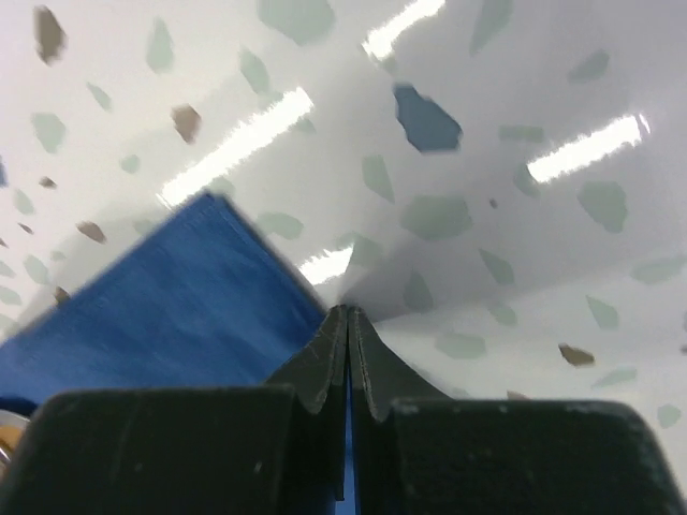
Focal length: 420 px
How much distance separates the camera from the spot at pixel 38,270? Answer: approx. 0.180 m
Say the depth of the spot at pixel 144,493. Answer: approx. 0.029 m
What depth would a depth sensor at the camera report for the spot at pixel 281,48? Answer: approx. 0.105 m
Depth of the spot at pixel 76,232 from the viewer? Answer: approx. 0.161 m
